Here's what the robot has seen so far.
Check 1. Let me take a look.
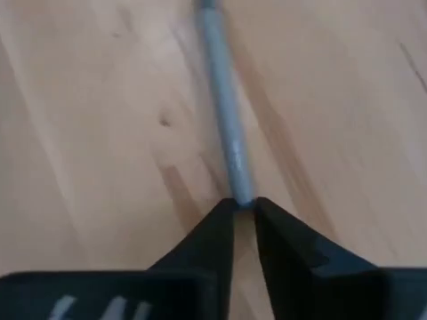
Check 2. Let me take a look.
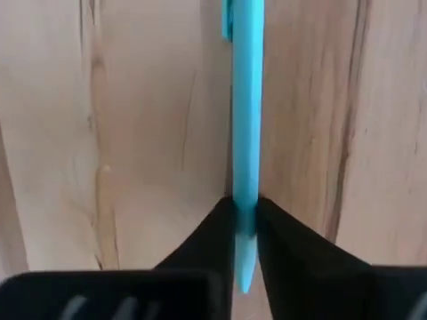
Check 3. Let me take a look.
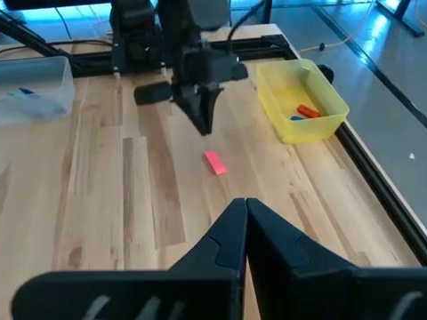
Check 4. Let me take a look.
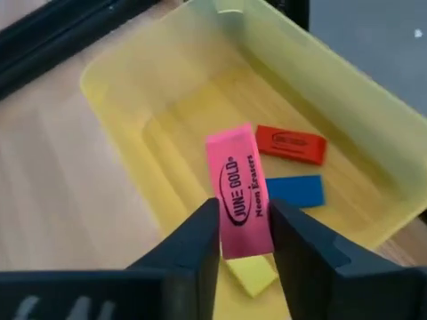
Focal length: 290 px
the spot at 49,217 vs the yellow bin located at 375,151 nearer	The yellow bin located at 375,151.
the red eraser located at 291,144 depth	20cm.
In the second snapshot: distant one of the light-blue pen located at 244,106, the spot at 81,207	The spot at 81,207.
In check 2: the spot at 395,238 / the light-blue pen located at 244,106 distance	7cm.
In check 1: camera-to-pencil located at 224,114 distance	11cm.
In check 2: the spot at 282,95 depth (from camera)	8cm.
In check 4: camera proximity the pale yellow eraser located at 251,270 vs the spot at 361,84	The spot at 361,84.
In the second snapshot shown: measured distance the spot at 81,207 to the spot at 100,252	2cm.
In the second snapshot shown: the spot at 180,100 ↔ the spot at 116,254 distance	7cm.
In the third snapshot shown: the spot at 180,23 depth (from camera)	38cm.
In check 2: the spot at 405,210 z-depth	9cm.
